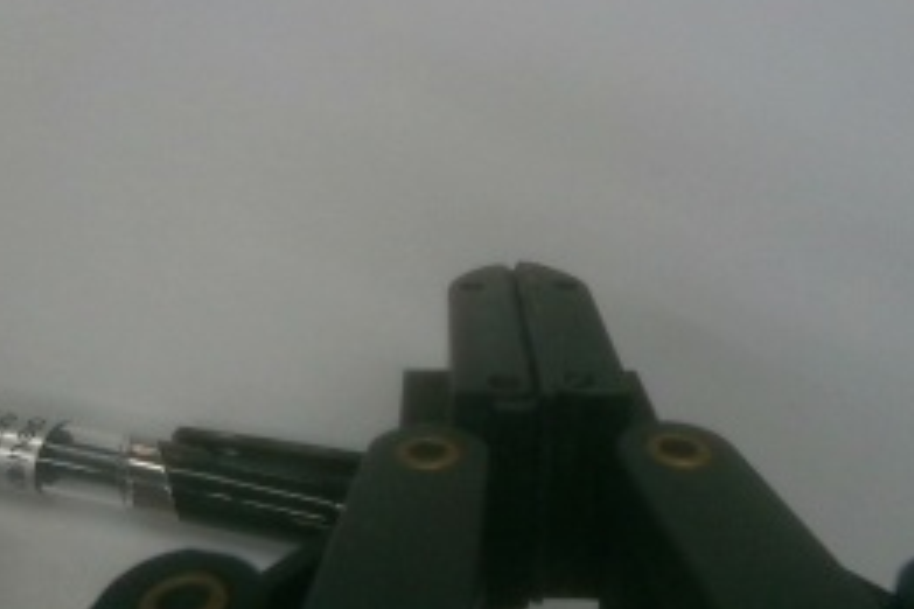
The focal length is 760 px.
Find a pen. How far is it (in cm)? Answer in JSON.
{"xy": [218, 477], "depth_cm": 10.0}
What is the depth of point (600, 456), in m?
0.08
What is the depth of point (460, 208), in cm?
15.1
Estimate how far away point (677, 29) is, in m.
0.17
